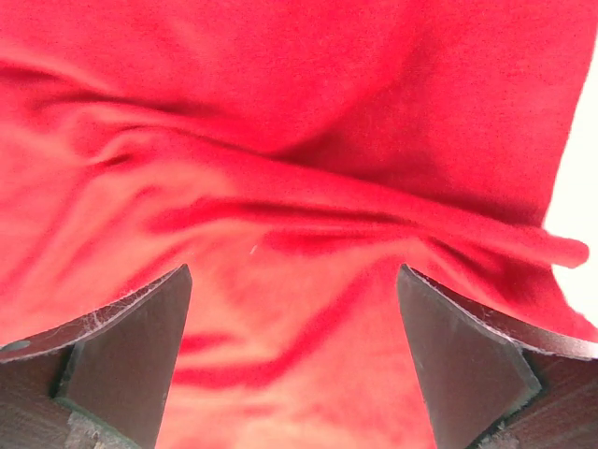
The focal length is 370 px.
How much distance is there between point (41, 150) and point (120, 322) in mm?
171

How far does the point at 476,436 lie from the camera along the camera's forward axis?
0.085m

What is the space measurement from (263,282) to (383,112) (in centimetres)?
11.9

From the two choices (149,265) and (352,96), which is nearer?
(352,96)

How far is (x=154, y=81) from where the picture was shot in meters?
0.182

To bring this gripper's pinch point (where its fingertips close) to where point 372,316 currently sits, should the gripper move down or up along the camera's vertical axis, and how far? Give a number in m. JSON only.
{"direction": "down", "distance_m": 0.034}

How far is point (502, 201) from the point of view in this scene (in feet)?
0.589

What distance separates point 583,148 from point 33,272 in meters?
0.332

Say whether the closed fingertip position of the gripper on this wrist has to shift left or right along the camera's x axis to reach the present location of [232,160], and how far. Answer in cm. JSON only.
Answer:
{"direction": "left", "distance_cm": 3.2}

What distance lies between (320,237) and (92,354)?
140mm

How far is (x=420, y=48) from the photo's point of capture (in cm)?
15.8

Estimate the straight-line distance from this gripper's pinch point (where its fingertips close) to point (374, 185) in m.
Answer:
0.069

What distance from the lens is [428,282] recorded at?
4.79 inches

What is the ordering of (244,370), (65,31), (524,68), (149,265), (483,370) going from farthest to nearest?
(244,370) → (149,265) → (65,31) → (524,68) → (483,370)

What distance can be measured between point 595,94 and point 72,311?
1.084 feet

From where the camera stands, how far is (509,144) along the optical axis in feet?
0.552

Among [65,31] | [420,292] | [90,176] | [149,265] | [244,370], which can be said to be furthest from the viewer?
[244,370]

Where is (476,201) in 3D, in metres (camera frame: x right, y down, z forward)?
(0.090, -0.012, 0.181)

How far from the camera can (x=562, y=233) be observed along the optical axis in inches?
7.16

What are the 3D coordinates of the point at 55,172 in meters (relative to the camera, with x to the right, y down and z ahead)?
(-0.143, -0.031, 0.214)

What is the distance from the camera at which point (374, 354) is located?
233 millimetres

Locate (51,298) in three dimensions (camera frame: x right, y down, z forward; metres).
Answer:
(-0.176, 0.053, 0.259)

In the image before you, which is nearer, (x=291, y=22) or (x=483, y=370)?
(x=483, y=370)

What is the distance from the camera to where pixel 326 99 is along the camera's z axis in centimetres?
17.3

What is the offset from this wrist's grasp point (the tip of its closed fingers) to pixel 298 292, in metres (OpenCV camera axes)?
(0.003, 0.020, 0.073)

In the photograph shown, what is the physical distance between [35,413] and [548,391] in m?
0.087

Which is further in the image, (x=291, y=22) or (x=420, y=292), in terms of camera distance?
(x=291, y=22)
